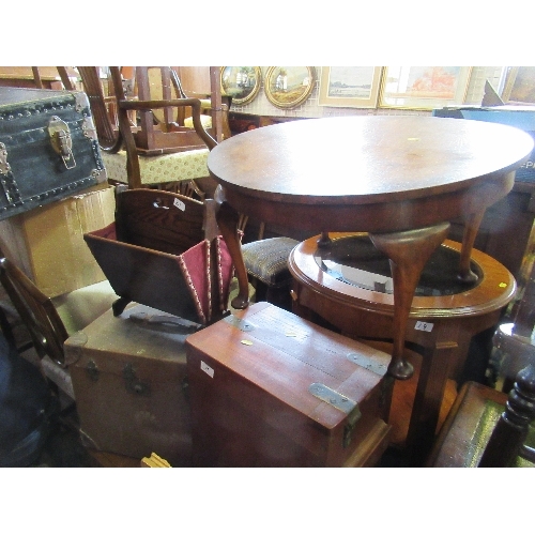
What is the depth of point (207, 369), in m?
0.966
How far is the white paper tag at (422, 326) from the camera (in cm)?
111.0
